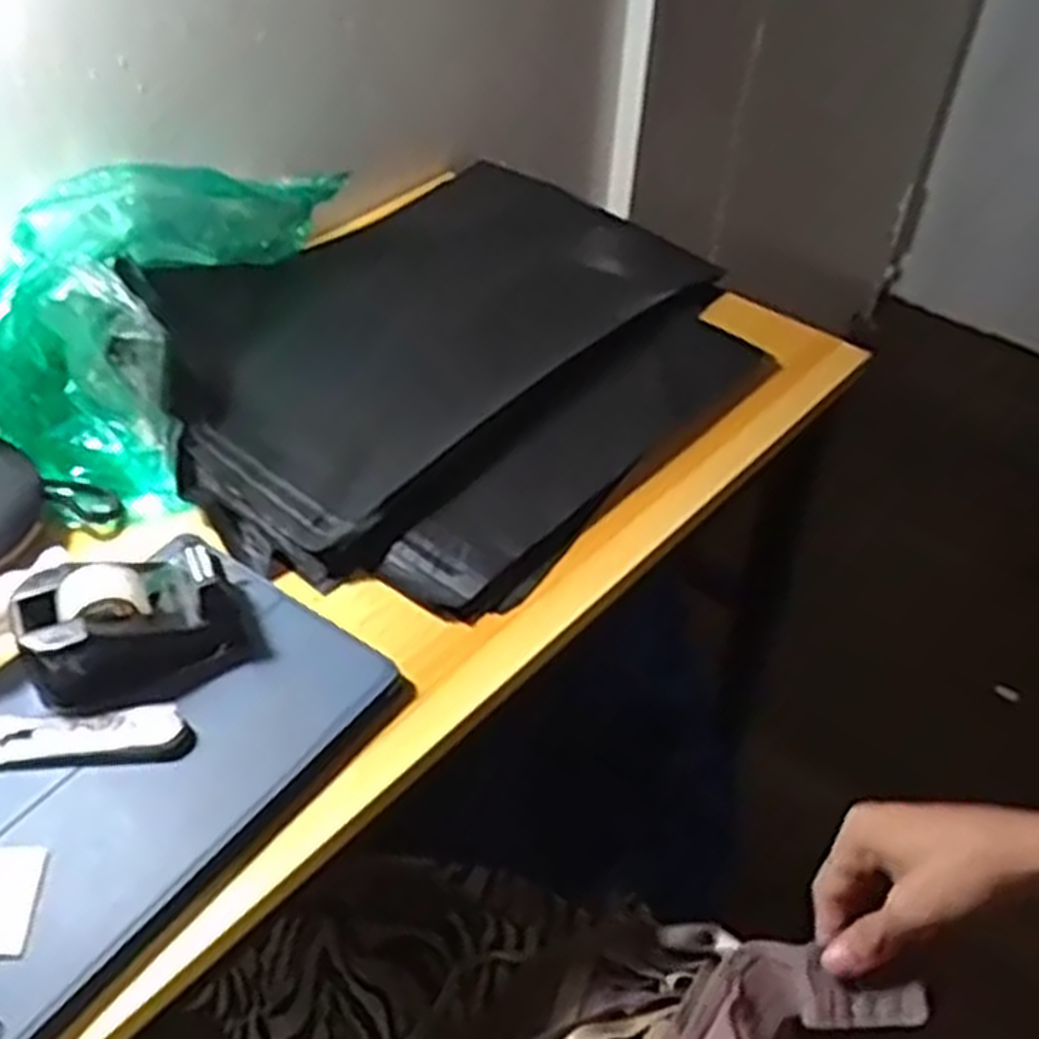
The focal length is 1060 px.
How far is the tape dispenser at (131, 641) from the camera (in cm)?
50.5
